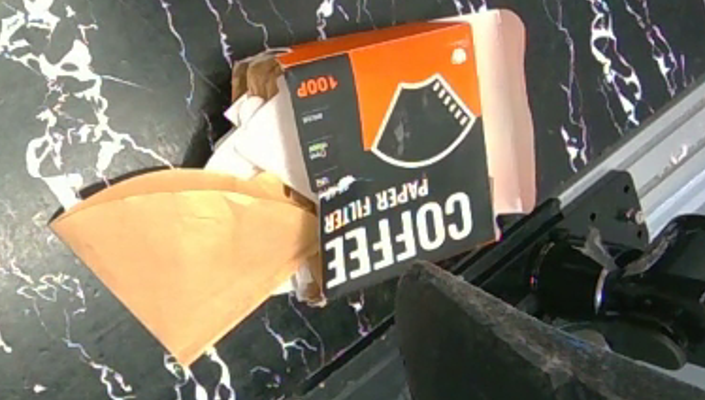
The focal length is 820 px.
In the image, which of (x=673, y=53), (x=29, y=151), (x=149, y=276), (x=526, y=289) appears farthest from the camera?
(x=673, y=53)

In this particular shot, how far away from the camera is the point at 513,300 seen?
614mm

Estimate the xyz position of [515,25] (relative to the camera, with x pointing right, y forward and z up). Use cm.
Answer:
(9.4, 51.7, 10.5)

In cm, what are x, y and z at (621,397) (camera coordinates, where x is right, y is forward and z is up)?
(2.6, 9.2, -2.0)

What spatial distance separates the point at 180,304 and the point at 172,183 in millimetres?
73

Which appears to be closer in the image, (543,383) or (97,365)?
(543,383)

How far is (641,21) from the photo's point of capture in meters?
0.678

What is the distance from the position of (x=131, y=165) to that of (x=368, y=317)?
196 mm

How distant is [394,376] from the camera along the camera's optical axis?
567 mm

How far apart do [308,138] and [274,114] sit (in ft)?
0.078

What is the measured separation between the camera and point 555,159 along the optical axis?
2.085 ft

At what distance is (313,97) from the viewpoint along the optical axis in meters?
0.435

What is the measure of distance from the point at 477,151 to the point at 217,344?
0.192m

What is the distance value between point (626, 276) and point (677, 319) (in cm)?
3.9

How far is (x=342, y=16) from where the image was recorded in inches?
20.00

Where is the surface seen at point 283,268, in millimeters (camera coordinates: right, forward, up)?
(-40, 463, -38)

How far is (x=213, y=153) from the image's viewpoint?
44.4 centimetres

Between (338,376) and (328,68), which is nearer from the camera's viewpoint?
(328,68)

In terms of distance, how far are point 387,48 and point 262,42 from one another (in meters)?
0.072

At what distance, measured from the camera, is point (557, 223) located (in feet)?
2.083

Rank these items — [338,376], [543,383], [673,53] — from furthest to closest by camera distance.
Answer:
[673,53] → [338,376] → [543,383]

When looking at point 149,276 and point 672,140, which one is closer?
point 149,276

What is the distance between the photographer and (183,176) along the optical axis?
428 mm
